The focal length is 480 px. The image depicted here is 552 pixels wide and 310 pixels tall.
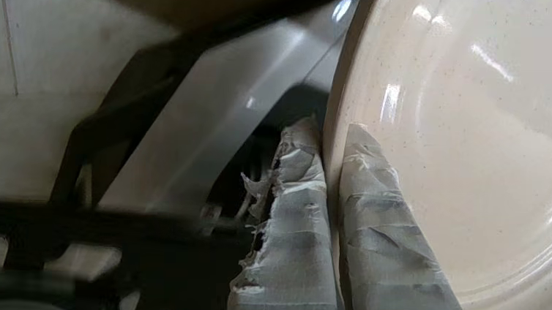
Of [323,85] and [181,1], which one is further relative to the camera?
[181,1]

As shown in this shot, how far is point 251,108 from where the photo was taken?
0.471m

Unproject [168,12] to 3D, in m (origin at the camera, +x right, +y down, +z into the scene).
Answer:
(-0.144, -0.190, 0.643)

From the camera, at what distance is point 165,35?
657 millimetres

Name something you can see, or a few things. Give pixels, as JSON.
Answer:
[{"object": "dish", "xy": [535, 101]}]

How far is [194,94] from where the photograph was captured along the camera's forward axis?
45.4 centimetres

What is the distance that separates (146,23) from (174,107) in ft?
0.783

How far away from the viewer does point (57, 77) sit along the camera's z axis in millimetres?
631

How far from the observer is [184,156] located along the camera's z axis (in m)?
0.478

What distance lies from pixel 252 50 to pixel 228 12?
0.251 metres

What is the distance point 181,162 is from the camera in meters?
0.480

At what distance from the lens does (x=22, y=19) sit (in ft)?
1.913

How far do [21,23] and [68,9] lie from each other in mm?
57

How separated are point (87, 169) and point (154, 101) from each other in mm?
100

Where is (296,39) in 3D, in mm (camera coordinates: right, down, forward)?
(20, -109, 454)

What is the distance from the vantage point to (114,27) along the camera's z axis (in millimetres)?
627
